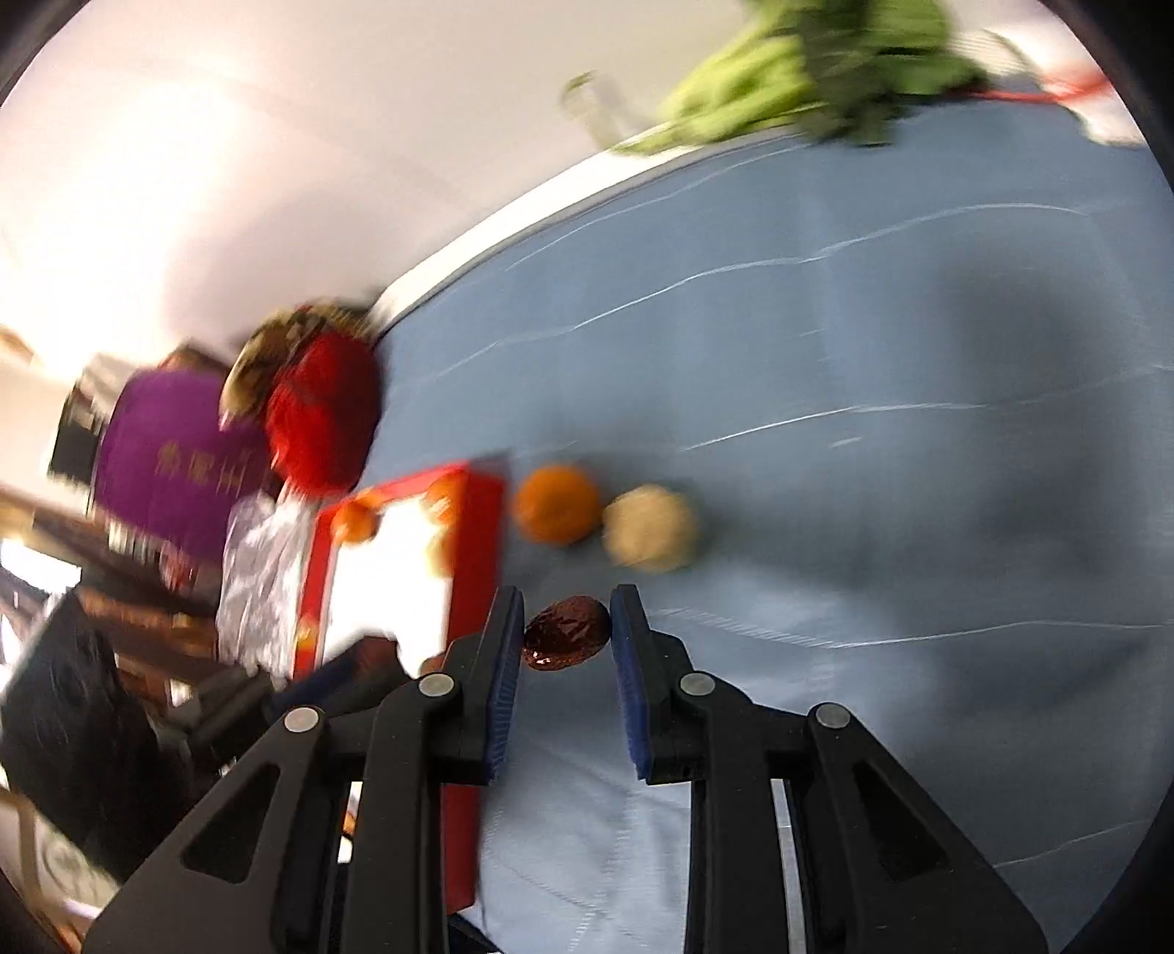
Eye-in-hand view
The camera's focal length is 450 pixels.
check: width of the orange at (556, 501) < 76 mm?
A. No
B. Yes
B
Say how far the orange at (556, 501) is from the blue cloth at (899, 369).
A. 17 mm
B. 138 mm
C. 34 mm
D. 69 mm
B
